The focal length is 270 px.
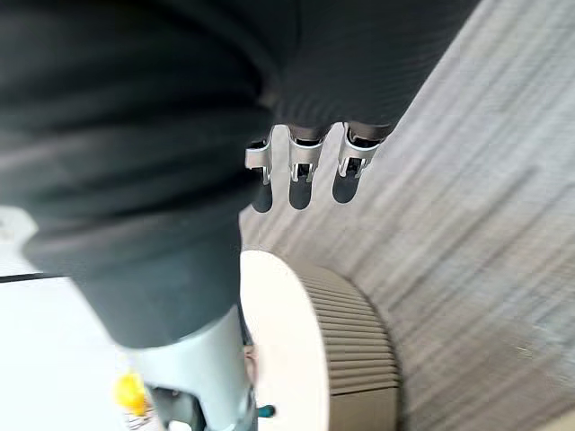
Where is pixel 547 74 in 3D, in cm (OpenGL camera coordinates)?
(51.4, 29.5, -51.0)

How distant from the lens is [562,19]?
50.0 cm

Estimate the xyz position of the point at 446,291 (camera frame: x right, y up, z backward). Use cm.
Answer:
(35.0, -13.6, -57.2)

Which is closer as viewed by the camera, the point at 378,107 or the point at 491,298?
the point at 378,107

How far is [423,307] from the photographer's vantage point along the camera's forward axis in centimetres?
60.2

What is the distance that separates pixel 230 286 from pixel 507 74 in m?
0.778

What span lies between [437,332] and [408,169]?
0.392 m

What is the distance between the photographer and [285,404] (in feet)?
1.637

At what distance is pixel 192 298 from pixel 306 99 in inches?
2.27

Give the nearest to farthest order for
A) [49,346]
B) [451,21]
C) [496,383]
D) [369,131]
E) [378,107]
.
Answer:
1. [451,21]
2. [378,107]
3. [369,131]
4. [496,383]
5. [49,346]

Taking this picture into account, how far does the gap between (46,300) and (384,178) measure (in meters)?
1.195

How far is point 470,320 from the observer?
0.531m

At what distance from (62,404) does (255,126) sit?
106.5cm

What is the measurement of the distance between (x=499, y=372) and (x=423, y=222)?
31.9 centimetres

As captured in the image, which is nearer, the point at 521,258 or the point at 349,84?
the point at 349,84

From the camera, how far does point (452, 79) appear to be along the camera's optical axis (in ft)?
2.160

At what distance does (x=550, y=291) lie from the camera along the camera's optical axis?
1.473ft

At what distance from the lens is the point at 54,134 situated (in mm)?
41

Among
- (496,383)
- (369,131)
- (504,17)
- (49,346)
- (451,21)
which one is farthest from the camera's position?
(49,346)

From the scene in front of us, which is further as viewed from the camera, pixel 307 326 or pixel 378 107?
pixel 307 326

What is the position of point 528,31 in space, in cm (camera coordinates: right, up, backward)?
(51.6, 40.6, -54.7)

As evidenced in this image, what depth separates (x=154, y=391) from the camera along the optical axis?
0.065 m

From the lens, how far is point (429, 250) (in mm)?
619
